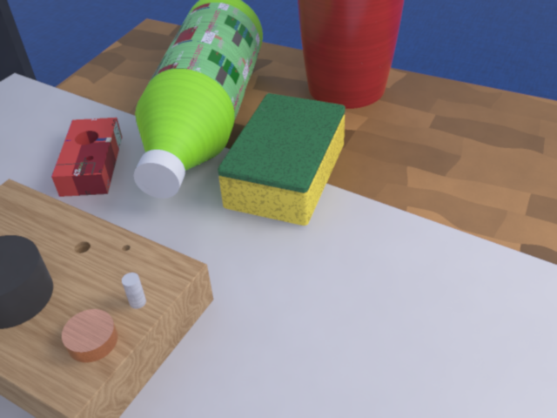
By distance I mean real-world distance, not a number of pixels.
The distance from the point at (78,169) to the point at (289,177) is 0.152 m.
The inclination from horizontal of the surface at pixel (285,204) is 90 degrees.
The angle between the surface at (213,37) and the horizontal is 18 degrees.
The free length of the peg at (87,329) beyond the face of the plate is 0.009 m.
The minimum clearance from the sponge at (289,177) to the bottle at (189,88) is 0.011 m.
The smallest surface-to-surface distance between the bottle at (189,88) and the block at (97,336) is 0.036 m.
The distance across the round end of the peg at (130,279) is 0.009 m.
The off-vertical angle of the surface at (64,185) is 0 degrees.
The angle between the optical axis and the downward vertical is 46 degrees.
